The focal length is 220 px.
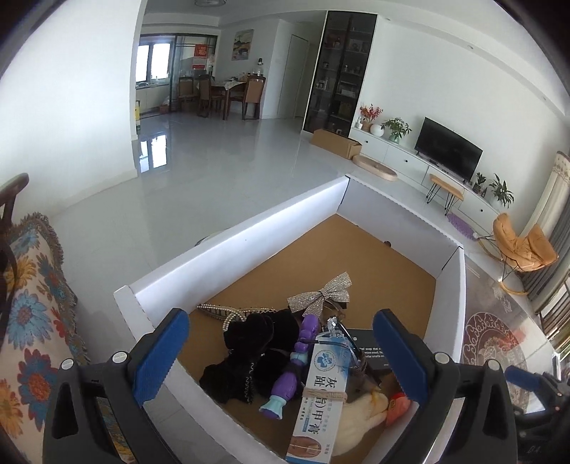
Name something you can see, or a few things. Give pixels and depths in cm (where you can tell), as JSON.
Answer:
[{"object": "white cardboard box", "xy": [249, 234], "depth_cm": 28.4}, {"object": "silver bow", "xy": [321, 294], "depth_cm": 27.0}, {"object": "black box", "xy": [367, 348], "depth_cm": 23.7}, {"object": "floral cloth", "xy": [29, 321]}, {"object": "purple toy", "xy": [292, 371], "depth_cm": 20.0}]

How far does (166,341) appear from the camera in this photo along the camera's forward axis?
0.077 metres

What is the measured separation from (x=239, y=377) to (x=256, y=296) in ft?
0.444

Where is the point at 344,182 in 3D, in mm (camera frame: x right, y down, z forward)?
(142, -143, 449)

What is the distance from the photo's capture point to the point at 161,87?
336.9 centimetres

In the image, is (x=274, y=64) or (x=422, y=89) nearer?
(x=422, y=89)

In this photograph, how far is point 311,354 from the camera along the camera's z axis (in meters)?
0.216

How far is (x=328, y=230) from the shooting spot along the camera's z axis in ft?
1.517

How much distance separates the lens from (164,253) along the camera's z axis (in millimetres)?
1042

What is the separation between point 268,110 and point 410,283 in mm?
4449

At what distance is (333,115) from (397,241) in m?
3.128

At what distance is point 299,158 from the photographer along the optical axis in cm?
234.6

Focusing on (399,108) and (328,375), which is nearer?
(328,375)

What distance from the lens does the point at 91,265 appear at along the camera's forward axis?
86.1 cm

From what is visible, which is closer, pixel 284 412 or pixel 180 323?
pixel 180 323

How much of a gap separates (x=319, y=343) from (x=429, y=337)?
0.214m

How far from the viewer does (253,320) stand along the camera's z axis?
0.689 feet

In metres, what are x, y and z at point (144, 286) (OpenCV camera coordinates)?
(-0.132, 0.037, 0.183)
